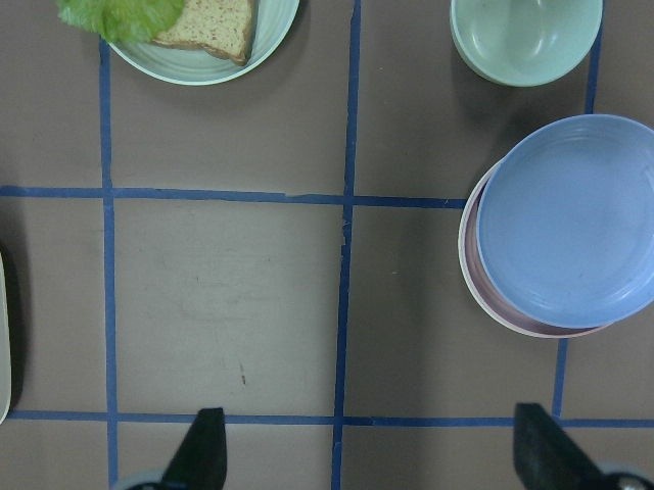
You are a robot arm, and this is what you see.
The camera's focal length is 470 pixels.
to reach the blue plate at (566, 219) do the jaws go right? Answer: Yes
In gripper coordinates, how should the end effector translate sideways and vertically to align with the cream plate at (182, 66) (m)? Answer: Go 0.156 m to the left and 0.196 m up.
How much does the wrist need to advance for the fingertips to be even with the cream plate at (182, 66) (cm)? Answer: Estimated 31.7 cm.
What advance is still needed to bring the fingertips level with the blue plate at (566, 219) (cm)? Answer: Approximately 33.7 cm.
